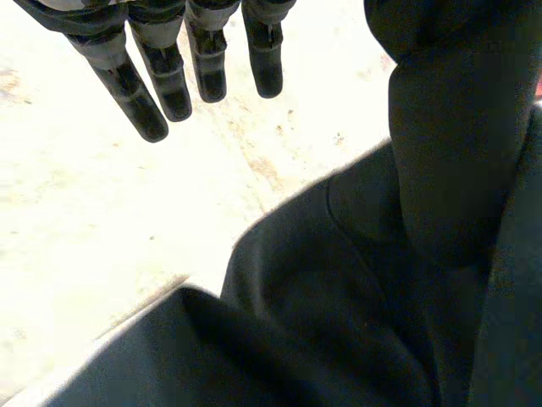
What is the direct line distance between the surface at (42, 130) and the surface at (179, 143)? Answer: Roughly 20.1 cm in a straight line.
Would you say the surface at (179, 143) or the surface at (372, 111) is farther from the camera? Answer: The surface at (372, 111) is further.
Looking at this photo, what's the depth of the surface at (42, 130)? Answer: Somewhere near 49.5 cm.
